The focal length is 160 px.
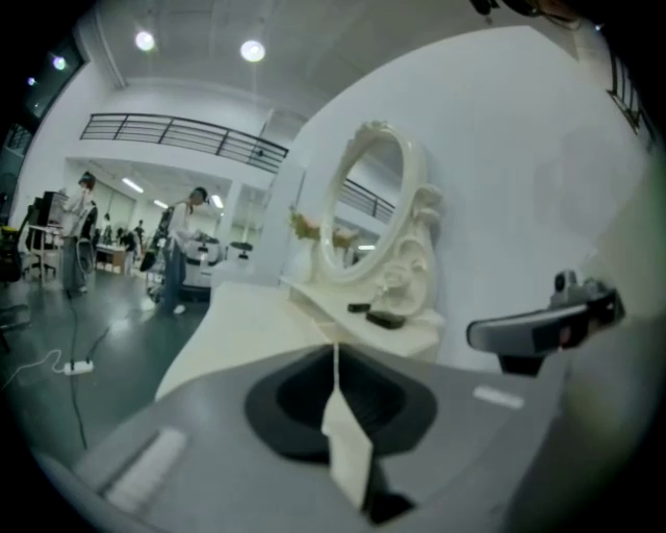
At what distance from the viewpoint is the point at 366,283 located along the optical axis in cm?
44.1

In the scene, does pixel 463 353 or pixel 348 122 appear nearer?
pixel 463 353

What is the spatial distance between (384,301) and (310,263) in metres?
0.41

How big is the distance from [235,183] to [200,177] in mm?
893

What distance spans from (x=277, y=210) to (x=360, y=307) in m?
1.29

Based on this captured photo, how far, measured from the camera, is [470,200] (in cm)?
28.0

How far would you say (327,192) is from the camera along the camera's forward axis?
76.2 centimetres

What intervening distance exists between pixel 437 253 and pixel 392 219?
14.0cm

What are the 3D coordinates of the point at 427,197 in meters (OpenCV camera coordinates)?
(0.216, -0.161, 0.314)

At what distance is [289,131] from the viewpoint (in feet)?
11.17

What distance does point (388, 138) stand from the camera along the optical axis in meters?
0.47

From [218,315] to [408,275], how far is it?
49.3 centimetres

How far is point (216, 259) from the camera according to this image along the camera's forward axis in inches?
92.81

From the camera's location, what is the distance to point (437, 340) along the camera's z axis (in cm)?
25.1

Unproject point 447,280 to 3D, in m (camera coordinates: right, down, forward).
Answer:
(0.257, 0.031, 0.306)

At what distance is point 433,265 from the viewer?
0.30 m

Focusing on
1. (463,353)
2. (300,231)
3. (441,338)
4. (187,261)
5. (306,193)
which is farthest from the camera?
(187,261)

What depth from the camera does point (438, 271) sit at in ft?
1.08

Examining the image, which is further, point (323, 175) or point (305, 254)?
point (323, 175)

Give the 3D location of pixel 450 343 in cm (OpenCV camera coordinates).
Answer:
(25.0, 16.4, 27.1)

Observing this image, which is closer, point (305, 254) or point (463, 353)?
point (463, 353)

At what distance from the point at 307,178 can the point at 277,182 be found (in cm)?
29.3

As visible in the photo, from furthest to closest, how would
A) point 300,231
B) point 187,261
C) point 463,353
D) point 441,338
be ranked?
1. point 187,261
2. point 300,231
3. point 441,338
4. point 463,353
